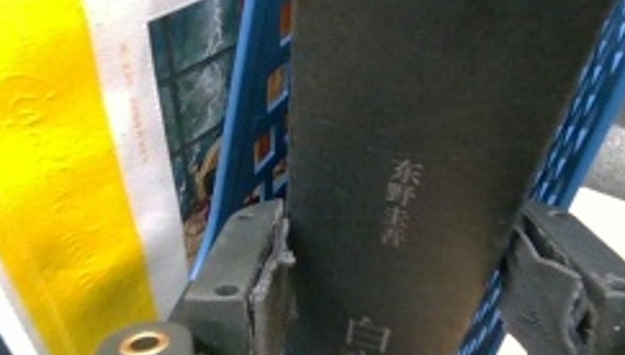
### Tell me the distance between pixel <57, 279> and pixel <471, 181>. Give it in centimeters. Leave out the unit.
12.1

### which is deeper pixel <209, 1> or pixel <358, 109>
pixel <209, 1>

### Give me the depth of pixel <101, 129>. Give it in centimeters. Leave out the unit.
14.3

